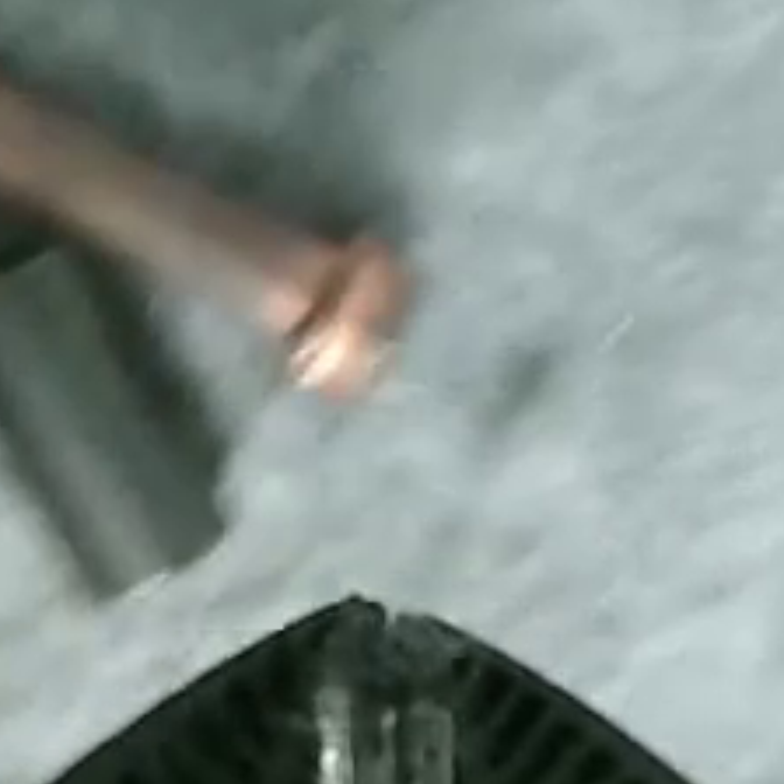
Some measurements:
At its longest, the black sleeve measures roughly 35 millimetres.
